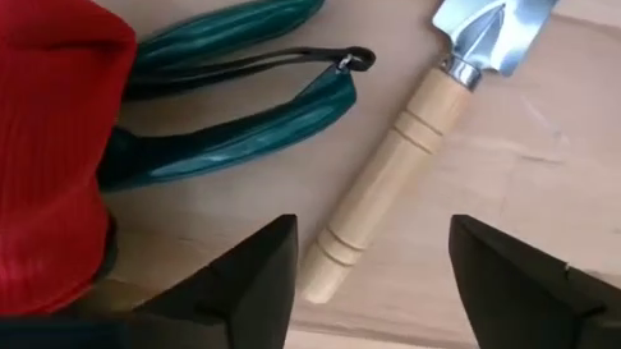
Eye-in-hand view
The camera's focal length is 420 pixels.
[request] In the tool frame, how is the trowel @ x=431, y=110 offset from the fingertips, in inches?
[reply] Right by 0.8 in; up by 1.0 in; forward by 1.5 in.
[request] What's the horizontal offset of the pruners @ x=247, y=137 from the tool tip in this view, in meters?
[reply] Left by 0.038 m.
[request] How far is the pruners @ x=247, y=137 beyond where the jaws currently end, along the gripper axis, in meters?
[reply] About 0.025 m.
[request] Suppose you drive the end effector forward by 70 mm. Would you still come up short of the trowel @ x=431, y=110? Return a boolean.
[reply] False
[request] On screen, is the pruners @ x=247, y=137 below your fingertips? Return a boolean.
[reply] False.
